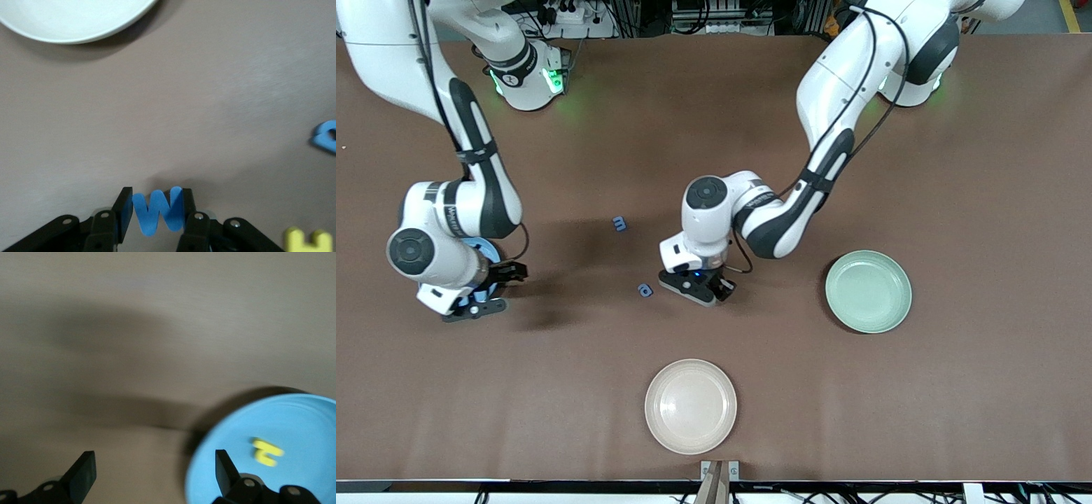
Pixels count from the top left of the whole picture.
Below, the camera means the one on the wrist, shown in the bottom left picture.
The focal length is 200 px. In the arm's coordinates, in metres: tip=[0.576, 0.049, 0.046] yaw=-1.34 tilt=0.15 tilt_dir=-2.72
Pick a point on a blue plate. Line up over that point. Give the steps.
Blue plate: at (294, 431)
Where the gripper would land: (156, 423)
Error right in the picture ~ 0.148 m
Error up in the picture ~ -0.013 m
Picture right, in the arm's axes = (cos(yaw), sin(yaw)) = (cos(-1.34), sin(-1.34)) = (0.229, -0.973)
Picture up, in the arm's axes = (-sin(yaw), cos(yaw)) = (0.973, 0.229)
Move = error right * picture right + error up * picture up = 0.148 * (0.229, -0.973) + (-0.013) * (0.973, 0.229) = (0.021, -0.147) m
New position = tip + move = (0.576, 0.049) + (0.021, -0.147) = (0.597, -0.098) m
Distance to move = sqrt(0.021**2 + (-0.147)**2) = 0.148 m
Lined up before the move (within 0.02 m)? 0.148 >= 0.02, so no
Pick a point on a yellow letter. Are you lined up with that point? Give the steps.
Yellow letter: at (266, 451)
Where the gripper would land: (156, 423)
Error right in the picture ~ 0.116 m
Error up in the picture ~ -0.031 m
Picture right, in the arm's axes = (cos(yaw), sin(yaw)) = (cos(-1.34), sin(-1.34)) = (0.229, -0.973)
Picture up, in the arm's axes = (-sin(yaw), cos(yaw)) = (0.973, 0.229)
Move = error right * picture right + error up * picture up = 0.116 * (0.229, -0.973) + (-0.031) * (0.973, 0.229) = (-0.004, -0.120) m
New position = tip + move = (0.576, 0.049) + (-0.004, -0.120) = (0.572, -0.071) m
Distance to move = sqrt((-0.004)**2 + (-0.120)**2) = 0.120 m
Lined up (within 0.02 m)? 0.120 >= 0.02, so no
